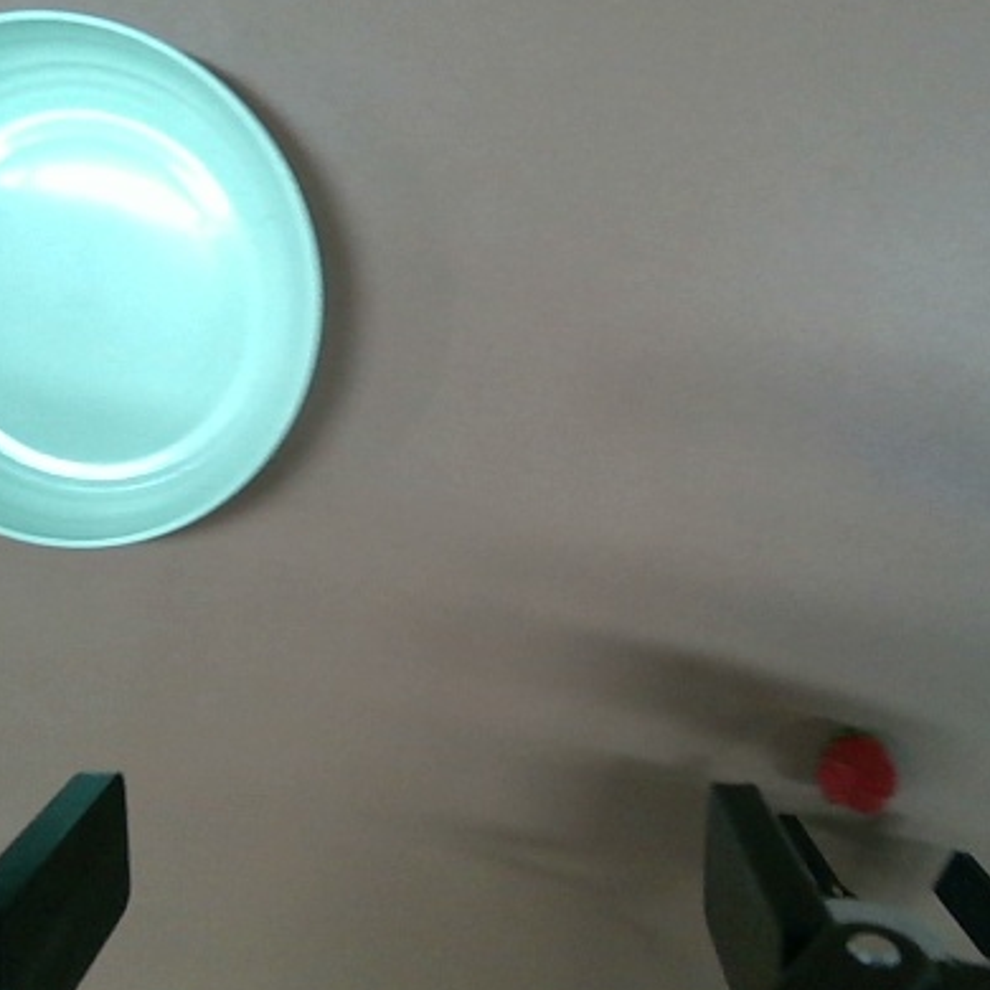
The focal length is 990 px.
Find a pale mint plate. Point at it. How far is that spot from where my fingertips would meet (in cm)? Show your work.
Where the fingertips would meet: pixel (418, 837), depth ≈ 16.4 cm
Pale mint plate: pixel (62, 262), depth ≈ 38.3 cm
Forward = object depth - fingertip depth = 38.3 - 16.4 = 21.9 cm
Right of the fingertips ≈ -15.3 cm
Down from the fingertips ≈ -14.2 cm
Straight-line distance = sqrt(forward^2 + right^2 + down^2) = sqrt(21.9^2 + (-15.3)^2 + (-14.2)^2) = 30.3 cm
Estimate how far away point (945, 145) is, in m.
0.363
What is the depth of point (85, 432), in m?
0.396
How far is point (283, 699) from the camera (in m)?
0.423
